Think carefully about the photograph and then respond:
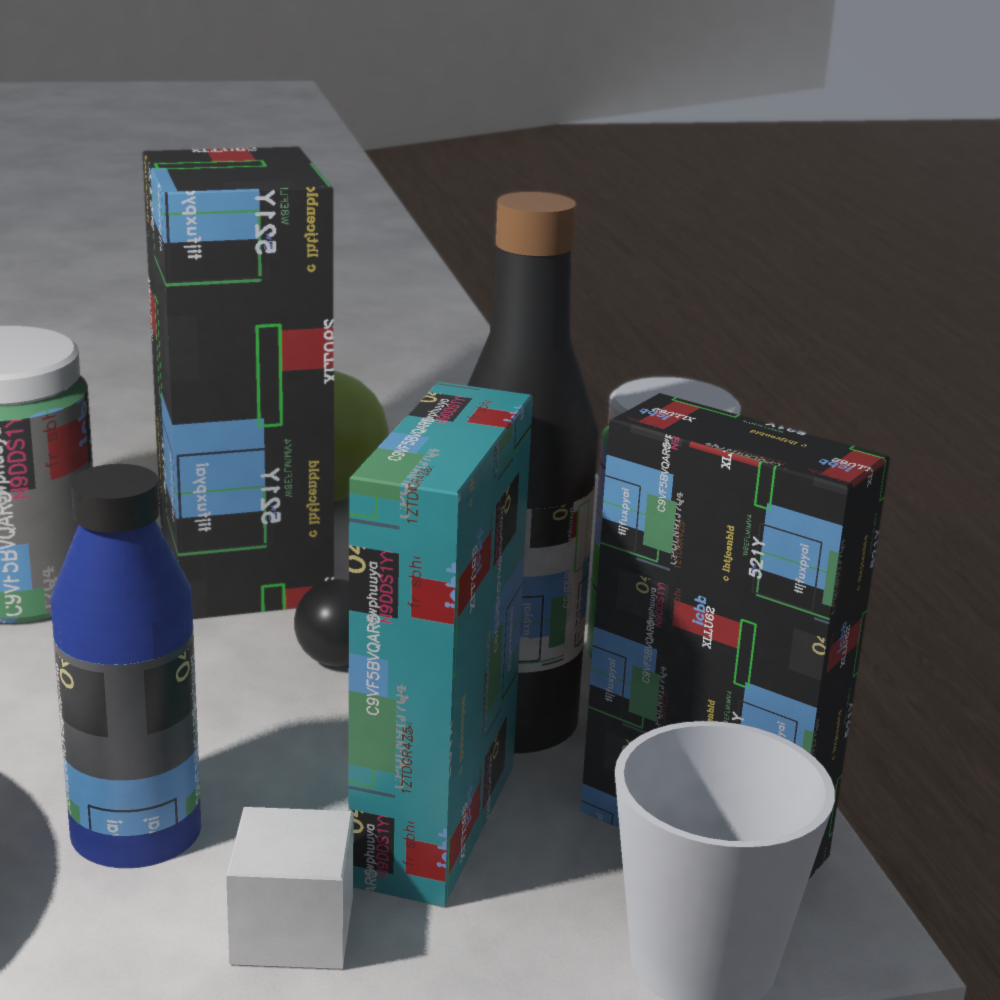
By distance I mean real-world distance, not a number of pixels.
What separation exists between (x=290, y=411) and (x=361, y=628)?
0.220 metres

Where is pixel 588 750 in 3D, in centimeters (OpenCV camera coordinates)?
(3.5, 9.9, 65.7)

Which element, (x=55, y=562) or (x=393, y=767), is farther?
(x=55, y=562)

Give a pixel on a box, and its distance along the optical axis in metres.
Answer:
(243, 371), 0.755 metres

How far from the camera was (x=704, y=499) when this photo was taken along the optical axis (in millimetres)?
586

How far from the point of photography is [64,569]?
593 mm

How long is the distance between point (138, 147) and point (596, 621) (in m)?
1.182

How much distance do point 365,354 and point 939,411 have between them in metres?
2.225

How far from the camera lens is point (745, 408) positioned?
3.141 meters

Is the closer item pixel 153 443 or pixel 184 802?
pixel 184 802

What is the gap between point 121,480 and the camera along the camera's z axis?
23.10 inches

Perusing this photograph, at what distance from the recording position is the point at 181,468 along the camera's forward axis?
76.6 centimetres

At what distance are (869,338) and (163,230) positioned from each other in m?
2.984

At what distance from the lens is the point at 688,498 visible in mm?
590

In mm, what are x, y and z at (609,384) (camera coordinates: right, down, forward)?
(212, -224, 3228)

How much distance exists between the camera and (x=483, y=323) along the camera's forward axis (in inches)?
47.98

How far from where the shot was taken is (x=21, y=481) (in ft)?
2.481

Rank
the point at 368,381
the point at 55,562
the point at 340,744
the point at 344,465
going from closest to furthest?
the point at 340,744 → the point at 55,562 → the point at 344,465 → the point at 368,381
